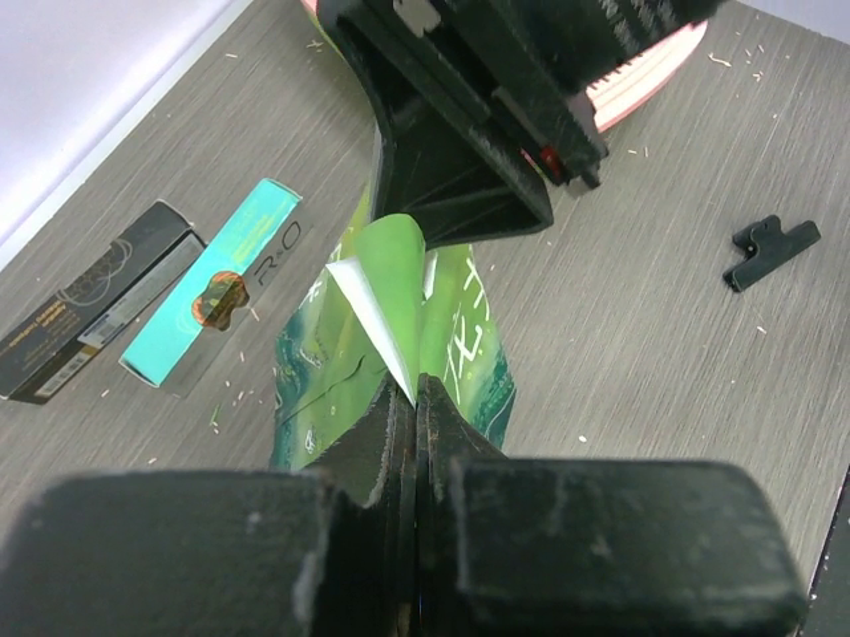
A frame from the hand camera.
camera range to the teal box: 39.1 centimetres.
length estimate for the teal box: 18.6 centimetres.
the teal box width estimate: 5.7 centimetres.
